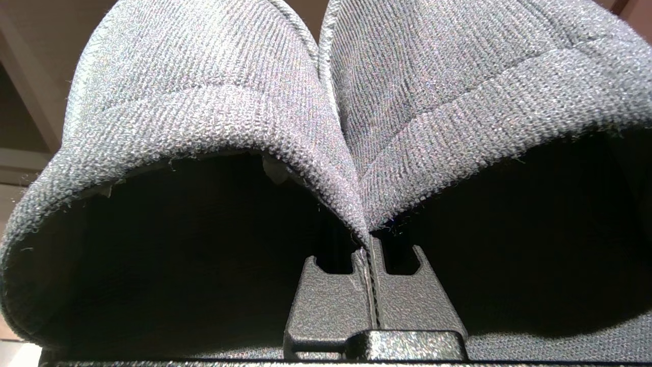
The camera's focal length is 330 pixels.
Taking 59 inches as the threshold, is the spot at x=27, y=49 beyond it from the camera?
no
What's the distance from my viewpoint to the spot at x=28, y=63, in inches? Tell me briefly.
Somewhere near 28.4 inches.
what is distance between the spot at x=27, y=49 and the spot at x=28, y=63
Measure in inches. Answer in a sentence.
My estimate is 1.1 inches.
